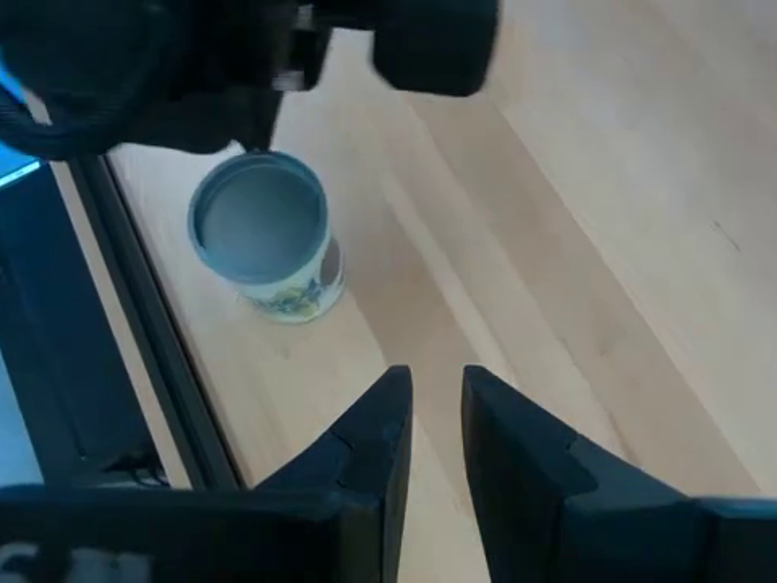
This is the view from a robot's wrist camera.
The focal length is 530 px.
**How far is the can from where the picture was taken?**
236 millimeters.

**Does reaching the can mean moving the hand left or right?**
Left.

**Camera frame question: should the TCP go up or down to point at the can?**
Up.

